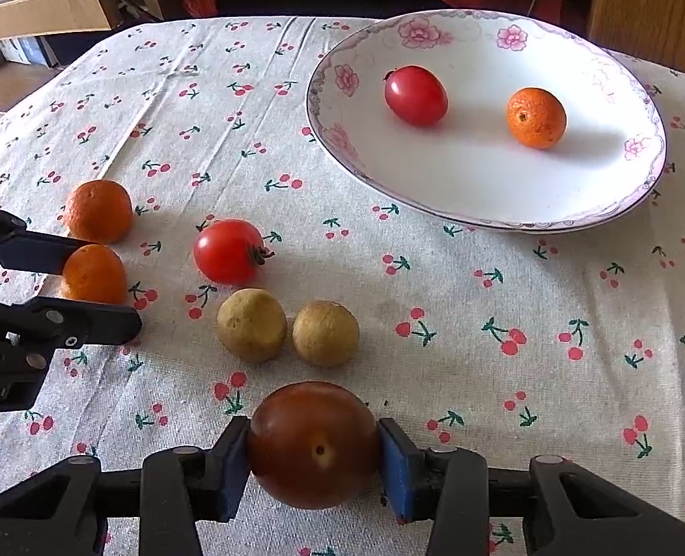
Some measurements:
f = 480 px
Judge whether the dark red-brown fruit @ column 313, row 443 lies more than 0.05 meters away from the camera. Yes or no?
yes
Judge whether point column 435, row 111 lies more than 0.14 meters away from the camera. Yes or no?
yes
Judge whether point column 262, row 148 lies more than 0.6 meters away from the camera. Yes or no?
no
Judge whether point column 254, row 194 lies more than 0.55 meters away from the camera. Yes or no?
no
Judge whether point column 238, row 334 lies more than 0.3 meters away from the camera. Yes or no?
no
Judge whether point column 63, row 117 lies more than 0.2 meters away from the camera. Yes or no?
yes
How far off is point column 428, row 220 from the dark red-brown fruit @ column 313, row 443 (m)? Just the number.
0.132
